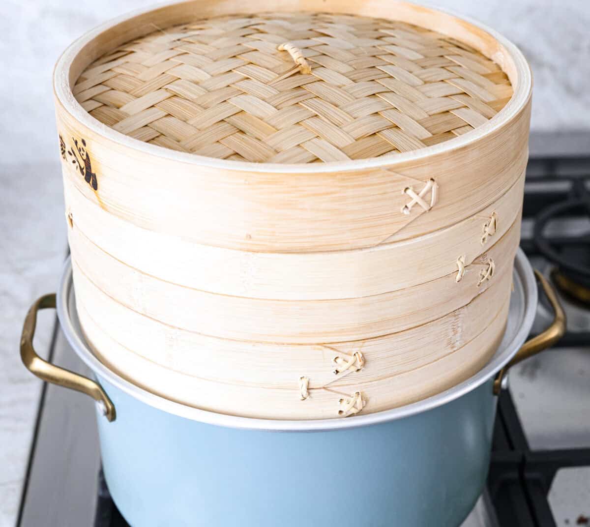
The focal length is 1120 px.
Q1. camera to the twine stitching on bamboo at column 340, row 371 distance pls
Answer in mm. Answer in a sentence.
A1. The estimated depth of the twine stitching on bamboo at column 340, row 371 from the camera is 572 millimetres.

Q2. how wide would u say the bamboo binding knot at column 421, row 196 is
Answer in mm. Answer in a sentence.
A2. Width-wise, the bamboo binding knot at column 421, row 196 comes in at 20 millimetres.

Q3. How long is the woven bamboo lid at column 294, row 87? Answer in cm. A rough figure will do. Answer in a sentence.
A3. The object referred to as the woven bamboo lid at column 294, row 87 is roughly 24 centimetres long.

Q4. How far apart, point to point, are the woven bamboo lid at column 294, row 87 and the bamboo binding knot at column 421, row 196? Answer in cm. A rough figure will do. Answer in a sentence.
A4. distance from the woven bamboo lid at column 294, row 87 to the bamboo binding knot at column 421, row 196 is roughly 11 centimetres

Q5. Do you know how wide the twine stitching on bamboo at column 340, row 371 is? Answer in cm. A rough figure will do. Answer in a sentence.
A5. A grasp on the twine stitching on bamboo at column 340, row 371 requires a jaw opening of about 4 centimetres.

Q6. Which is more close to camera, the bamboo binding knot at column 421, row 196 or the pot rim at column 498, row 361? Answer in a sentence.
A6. Checking the bamboo binding knot at column 421, row 196 against the pot rim at column 498, row 361, the one with less depth is the bamboo binding knot.

